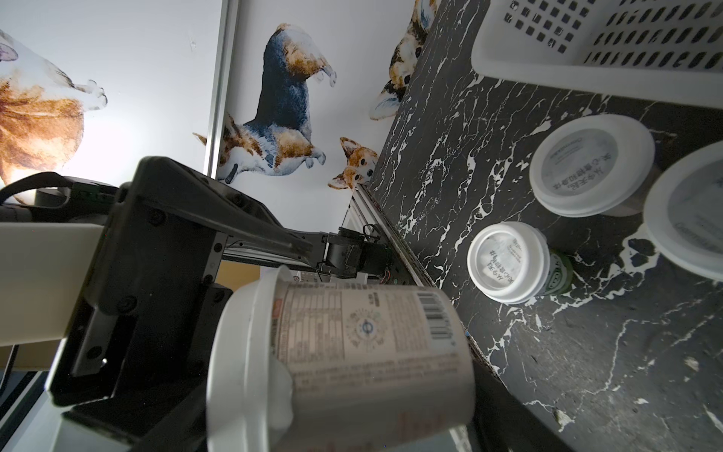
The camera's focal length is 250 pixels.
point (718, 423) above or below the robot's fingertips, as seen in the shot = Below.
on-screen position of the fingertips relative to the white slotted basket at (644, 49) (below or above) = Below.
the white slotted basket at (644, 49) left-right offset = Right: 10.2 inches.
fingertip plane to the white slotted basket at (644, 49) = 8.2 inches.
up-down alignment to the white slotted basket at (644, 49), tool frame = Up: 4.7 inches.
